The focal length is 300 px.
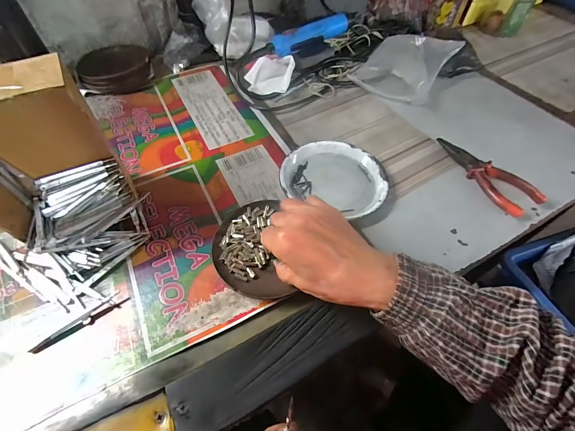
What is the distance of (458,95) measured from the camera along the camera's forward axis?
20.12 inches

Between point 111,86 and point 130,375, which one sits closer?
point 130,375

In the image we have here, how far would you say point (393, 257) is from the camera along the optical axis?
234 millimetres

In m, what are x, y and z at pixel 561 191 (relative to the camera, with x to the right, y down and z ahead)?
(0.362, -0.031, 0.391)

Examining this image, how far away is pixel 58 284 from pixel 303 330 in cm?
24.8

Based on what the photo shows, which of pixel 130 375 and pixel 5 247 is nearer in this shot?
pixel 130 375

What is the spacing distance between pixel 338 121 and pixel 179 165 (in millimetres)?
249

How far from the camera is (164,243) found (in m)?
0.333

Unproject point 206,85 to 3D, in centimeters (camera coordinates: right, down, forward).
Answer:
(-14.3, -22.9, 51.8)

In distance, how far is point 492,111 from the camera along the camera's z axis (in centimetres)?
48.6

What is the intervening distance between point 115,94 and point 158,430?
498mm

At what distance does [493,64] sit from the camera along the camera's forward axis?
0.633 meters

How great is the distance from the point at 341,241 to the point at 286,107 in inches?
12.55

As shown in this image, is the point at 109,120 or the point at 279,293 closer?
the point at 279,293

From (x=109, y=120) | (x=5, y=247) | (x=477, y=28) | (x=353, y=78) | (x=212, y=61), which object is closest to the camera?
(x=5, y=247)

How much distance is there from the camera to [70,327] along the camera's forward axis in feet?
0.897

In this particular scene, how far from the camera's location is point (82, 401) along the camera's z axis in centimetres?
23.8

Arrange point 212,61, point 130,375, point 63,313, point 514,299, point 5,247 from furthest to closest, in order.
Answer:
point 212,61, point 5,247, point 63,313, point 130,375, point 514,299

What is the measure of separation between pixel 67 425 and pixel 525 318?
35.6cm

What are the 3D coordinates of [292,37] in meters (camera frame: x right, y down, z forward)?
(0.008, -0.301, 0.499)

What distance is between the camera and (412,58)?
0.526 metres

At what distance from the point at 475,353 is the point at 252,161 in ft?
1.053

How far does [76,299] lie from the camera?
29.1 cm
